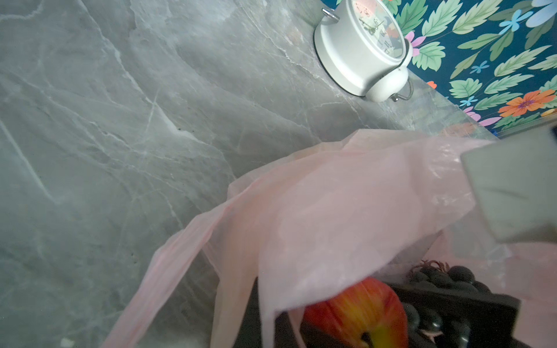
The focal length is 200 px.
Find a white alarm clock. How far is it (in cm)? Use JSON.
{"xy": [362, 47], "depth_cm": 22.0}
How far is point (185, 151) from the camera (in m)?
0.145
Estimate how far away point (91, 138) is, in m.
0.121
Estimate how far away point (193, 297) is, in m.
0.122
